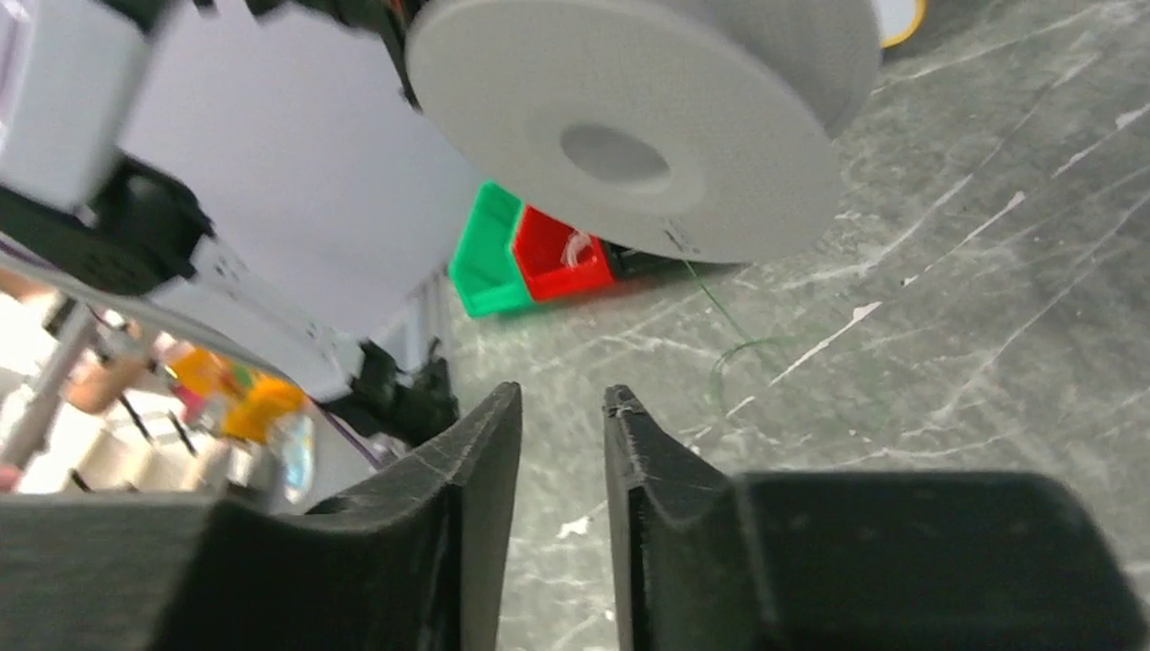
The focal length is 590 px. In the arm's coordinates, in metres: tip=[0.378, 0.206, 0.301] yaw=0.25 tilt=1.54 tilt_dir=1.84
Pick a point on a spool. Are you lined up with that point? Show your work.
Spool: at (648, 111)
Where the gripper would land, going straight down: (896, 608)
Error right in the image ≈ 0.022 m (as if seen from straight overhead; perspective puts the point's pixel left of the landing spot)
Error up in the image ≈ 0.132 m
Image right, in the arm's axes = (cos(yaw), sin(yaw)) = (cos(0.25), sin(0.25)) = (0.969, 0.247)
Image up, in the arm's axes = (-sin(yaw), cos(yaw)) = (-0.247, 0.969)
Move = error right × image right + error up × image up = 0.022 × (0.969, 0.247) + 0.132 × (-0.247, 0.969) = (-0.011, 0.133) m
New position = tip + move = (0.378, 0.206) + (-0.011, 0.133) = (0.367, 0.339) m
Distance to move = √((-0.011)² + 0.133²) = 0.133 m
Lined up (within 0.02 m)? 0.133 ≥ 0.02, so no
